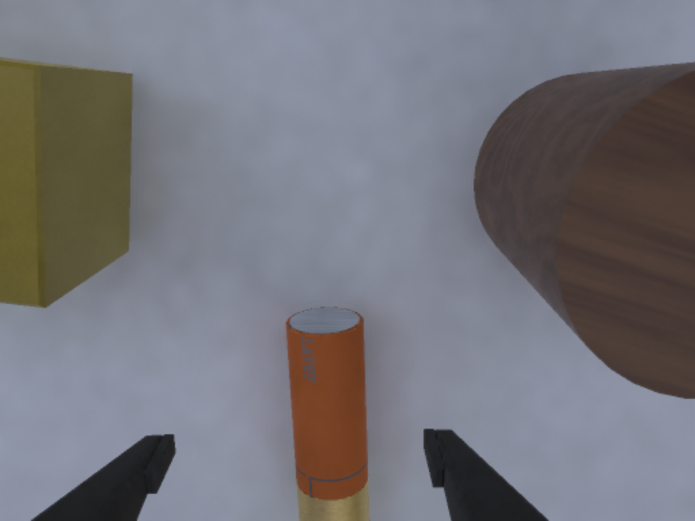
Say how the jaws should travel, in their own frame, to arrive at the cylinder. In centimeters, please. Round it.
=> I'd say 4 centimetres right, 6 centimetres up and 3 centimetres back.
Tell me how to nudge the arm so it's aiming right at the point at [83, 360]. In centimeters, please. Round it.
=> Just 6 centimetres left and 0 centimetres up.
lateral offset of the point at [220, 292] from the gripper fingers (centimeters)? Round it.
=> 2 centimetres left, roughly.
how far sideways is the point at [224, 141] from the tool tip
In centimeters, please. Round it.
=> My estimate is 2 centimetres left.
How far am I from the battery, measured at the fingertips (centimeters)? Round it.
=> Estimated at 1 centimetre.
